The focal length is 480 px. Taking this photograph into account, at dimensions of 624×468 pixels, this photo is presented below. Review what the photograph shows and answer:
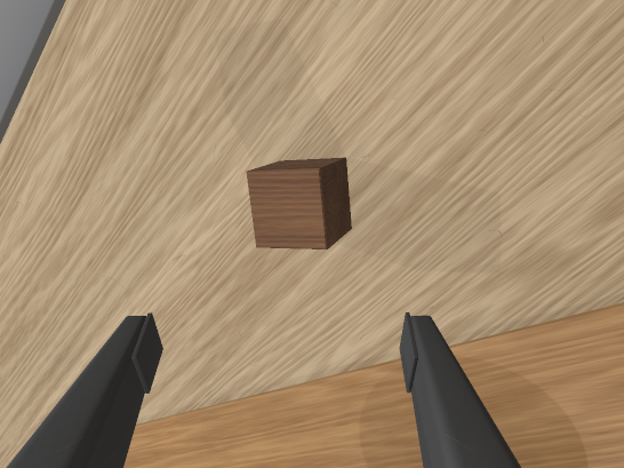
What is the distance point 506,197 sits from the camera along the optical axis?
25.0 cm

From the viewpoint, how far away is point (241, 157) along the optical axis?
0.30m

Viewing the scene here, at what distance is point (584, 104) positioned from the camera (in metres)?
0.23

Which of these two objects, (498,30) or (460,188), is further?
(460,188)

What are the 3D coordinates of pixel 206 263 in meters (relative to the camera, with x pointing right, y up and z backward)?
(-0.075, -0.021, -0.339)

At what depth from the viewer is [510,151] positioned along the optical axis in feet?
0.80

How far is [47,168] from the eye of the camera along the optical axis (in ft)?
1.23

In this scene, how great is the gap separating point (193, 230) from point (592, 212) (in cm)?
24.4

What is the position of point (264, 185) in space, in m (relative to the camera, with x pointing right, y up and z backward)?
(-0.025, 0.026, -0.255)

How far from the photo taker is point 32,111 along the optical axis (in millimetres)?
363

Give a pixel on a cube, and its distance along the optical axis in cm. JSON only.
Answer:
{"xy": [300, 203], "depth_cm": 25.0}

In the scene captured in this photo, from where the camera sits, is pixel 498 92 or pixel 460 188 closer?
pixel 498 92

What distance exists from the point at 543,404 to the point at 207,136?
259 millimetres

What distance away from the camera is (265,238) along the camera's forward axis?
0.865 ft

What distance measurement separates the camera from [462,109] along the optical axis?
9.72 inches

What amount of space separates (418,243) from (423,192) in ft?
0.10
